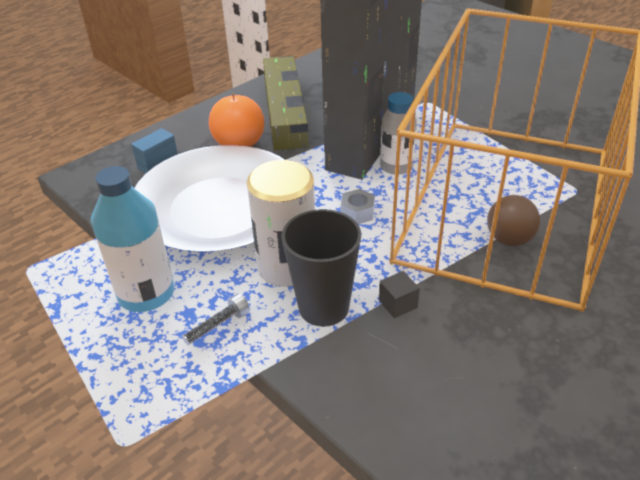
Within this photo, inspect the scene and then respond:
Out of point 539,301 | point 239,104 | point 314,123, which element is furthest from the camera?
point 314,123

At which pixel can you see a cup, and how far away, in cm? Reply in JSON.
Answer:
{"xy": [322, 277], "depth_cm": 59.9}

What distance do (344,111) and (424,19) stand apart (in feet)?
1.686

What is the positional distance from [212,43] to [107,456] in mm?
1942

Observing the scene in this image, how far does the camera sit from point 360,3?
690mm

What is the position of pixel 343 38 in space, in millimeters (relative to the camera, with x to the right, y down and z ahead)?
(26, -222, 725)

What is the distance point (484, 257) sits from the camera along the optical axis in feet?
2.385

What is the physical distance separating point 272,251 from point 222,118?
26.5 cm

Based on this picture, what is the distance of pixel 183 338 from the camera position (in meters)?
0.635

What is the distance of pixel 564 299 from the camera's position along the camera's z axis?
0.677 meters

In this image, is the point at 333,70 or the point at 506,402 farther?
the point at 333,70

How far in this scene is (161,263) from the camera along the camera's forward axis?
65.9 cm

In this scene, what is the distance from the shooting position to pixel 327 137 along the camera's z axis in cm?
82.0

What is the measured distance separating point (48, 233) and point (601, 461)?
5.603 feet

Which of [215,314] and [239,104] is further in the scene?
[239,104]

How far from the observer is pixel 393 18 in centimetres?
77.9

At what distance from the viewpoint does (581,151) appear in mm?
875

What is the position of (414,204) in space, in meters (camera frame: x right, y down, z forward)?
(0.115, -0.043, 0.800)

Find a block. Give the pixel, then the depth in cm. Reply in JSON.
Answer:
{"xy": [154, 149], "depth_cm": 84.6}
